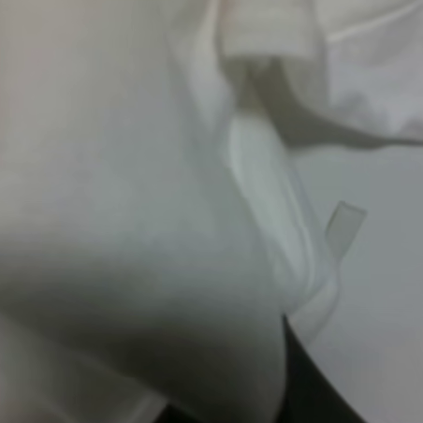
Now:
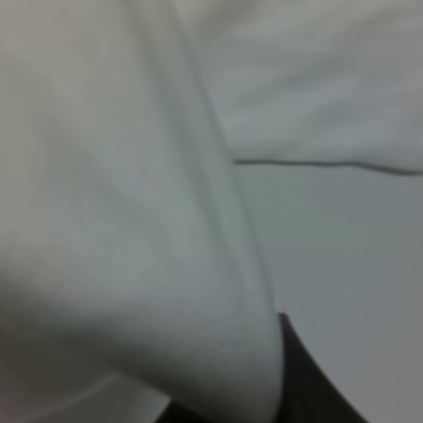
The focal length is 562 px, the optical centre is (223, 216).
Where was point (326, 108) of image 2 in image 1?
out of view
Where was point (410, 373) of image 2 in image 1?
out of view
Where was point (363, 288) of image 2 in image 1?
out of view
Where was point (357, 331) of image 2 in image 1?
out of view
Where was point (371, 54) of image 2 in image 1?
out of view
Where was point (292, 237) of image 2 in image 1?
out of view
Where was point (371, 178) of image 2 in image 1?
out of view
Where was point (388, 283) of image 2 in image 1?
out of view
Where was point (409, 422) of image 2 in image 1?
out of view
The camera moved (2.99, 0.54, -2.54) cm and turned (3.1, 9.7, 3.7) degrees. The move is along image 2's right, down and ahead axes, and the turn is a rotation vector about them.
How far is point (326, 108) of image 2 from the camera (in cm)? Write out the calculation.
Same point in image 1: out of view, so can't triangulate
Depth ≈ 19.2 cm
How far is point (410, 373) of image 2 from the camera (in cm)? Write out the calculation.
Same point in image 1: out of view, so can't triangulate
Depth ≈ 25.1 cm
